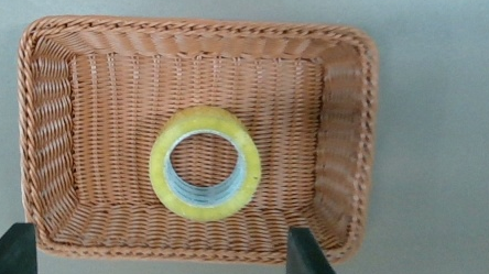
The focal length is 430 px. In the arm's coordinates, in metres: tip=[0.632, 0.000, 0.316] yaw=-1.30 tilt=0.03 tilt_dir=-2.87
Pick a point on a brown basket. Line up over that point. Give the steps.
Brown basket: at (104, 79)
Going straight down, the gripper lands at: (179, 121)
Gap right in the image ≈ -0.082 m
Gap up in the image ≈ 0.039 m
Image right, in the arm's axes = (cos(yaw), sin(yaw)) = (cos(-1.30), sin(-1.30)) = (0.267, -0.964)
Image up, in the arm's axes = (-sin(yaw), cos(yaw)) = (0.964, 0.267)
Move = gap right × image right + gap up × image up = -0.082 × (0.267, -0.964) + 0.039 × (0.964, 0.267) = (0.016, 0.089) m
New position = tip + move = (0.632, 0.000) + (0.016, 0.089) = (0.648, 0.089) m
Distance to move = √(0.016² + 0.089²) = 0.090 m
Lined up before moving (within 0.02 m)? 0.090 ≥ 0.02, so no
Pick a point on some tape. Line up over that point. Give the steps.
Tape: at (214, 203)
Going straight down, the gripper lands at: (179, 121)
Gap right in the image ≈ 0.033 m
Gap up in the image ≈ -0.086 m
Image right, in the arm's axes = (cos(yaw), sin(yaw)) = (cos(-1.30), sin(-1.30)) = (0.267, -0.964)
Image up, in the arm's axes = (-sin(yaw), cos(yaw)) = (0.964, 0.267)
Move = gap right × image right + gap up × image up = 0.033 × (0.267, -0.964) + (-0.086) × (0.964, 0.267) = (-0.074, -0.055) m
New position = tip + move = (0.632, 0.000) + (-0.074, -0.055) = (0.558, -0.055) m
Distance to move = √((-0.074)² + (-0.055)²) = 0.092 m
Lined up before moving (within 0.02 m)? 0.092 ≥ 0.02, so no
